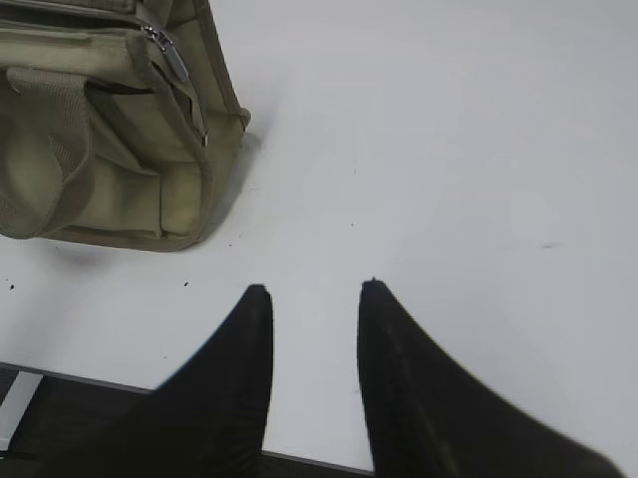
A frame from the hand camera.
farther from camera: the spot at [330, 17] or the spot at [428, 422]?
I'd go with the spot at [330, 17].
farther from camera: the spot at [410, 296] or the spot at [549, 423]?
I'd go with the spot at [410, 296].
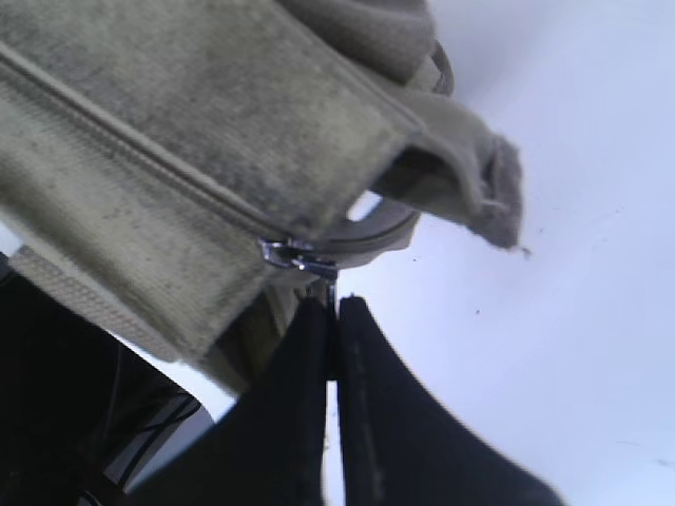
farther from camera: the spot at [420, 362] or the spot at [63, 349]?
I'd go with the spot at [63, 349].
